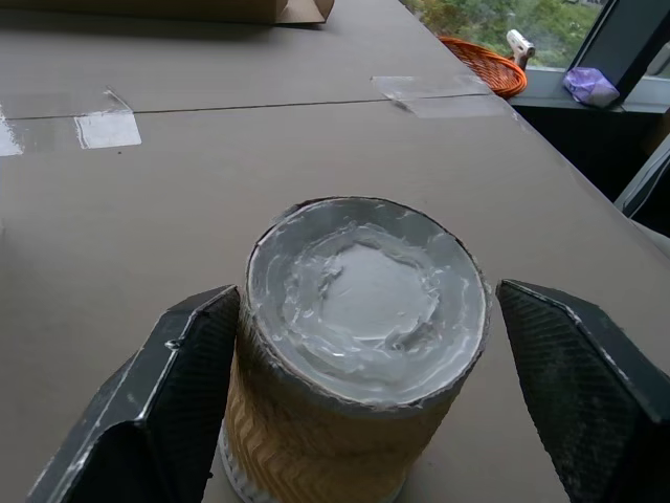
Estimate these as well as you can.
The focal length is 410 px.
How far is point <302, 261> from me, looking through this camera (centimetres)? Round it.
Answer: 9cm, roughly.
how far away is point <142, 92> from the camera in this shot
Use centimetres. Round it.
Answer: About 25cm from the camera.
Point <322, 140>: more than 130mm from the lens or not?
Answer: yep
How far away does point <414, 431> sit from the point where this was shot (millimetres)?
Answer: It's roughly 81mm from the lens.
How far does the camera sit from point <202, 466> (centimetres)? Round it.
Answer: 7cm, roughly.
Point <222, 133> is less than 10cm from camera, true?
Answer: nope
